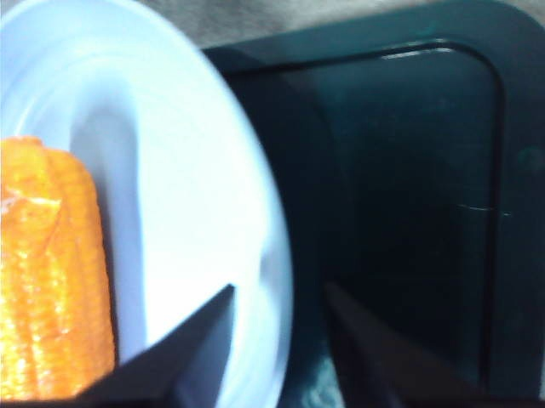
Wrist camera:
[INFO] the light-blue plate @ x=187, y=170 offset from fingertips: 3.7 cm to the left, then 3.0 cm up, then 4.0 cm forward
[INFO] the orange-yellow corn @ x=51, y=272 lateral offset from jaws: 8.6 cm to the left
[INFO] the orange-yellow corn @ x=51, y=272 approach depth from the jaw tips: 2.1 cm
[INFO] tool-frame move to the flat black tray @ x=409, y=170: 3.7 cm to the right, then 4.0 cm up, then 0.4 cm forward
